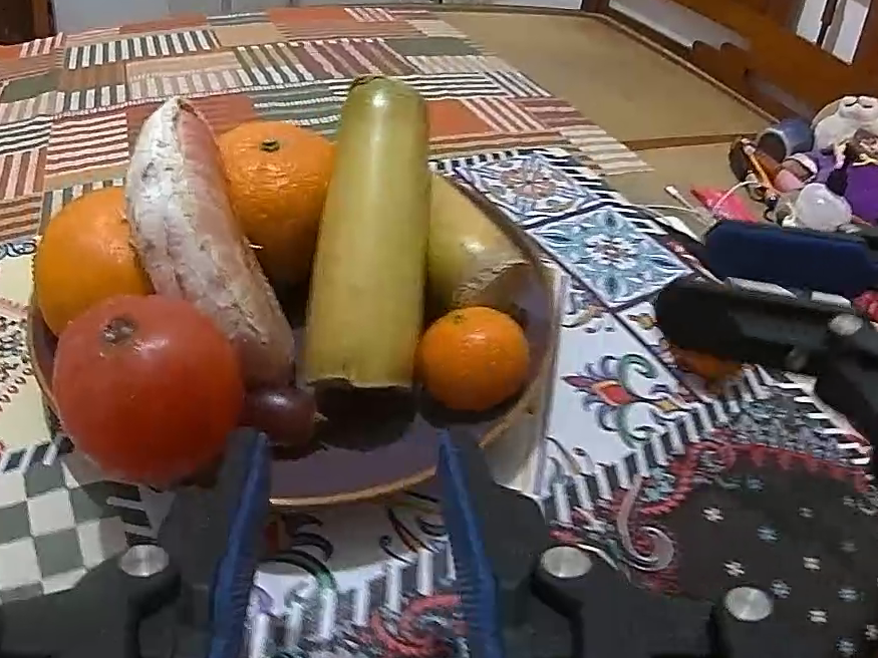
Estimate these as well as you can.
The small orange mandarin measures 3.6 centimetres across.
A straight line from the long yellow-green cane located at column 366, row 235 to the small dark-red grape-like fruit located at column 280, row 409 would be 5.8 centimetres long.
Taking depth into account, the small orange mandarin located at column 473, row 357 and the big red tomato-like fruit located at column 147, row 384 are 9.2 centimetres apart.
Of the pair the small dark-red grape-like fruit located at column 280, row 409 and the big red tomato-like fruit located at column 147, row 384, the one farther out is the small dark-red grape-like fruit.
